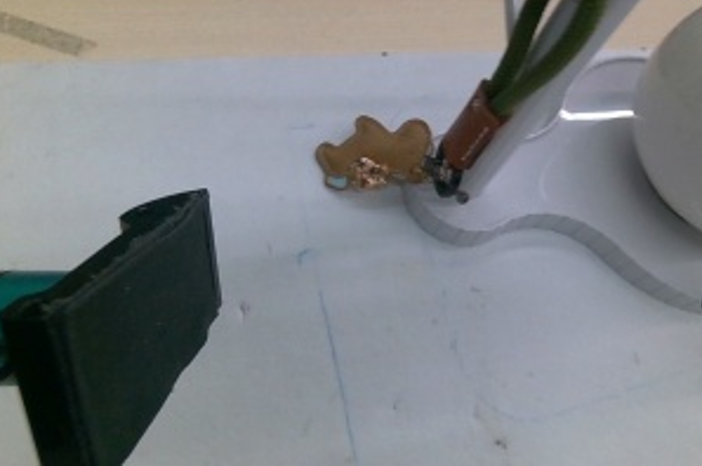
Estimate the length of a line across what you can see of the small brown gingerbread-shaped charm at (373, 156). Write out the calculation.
Physical span ≈ 3.6 cm
Endpoints: (373, 118), (373, 187)
Span in pixels = 187 - 118 = 69 px
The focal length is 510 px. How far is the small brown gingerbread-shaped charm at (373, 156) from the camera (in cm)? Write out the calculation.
Distance = focal length × physical span / span in pixels = 510 × 3.6 / 69 = 26.6 cm
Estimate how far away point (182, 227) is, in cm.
7.9
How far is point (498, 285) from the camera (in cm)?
24.9
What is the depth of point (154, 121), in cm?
24.3
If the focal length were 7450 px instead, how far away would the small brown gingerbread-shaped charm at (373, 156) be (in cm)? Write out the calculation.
Distance = focal length × physical span / span in pixels = 7450 × 3.6 / 69 = 388.7 cm
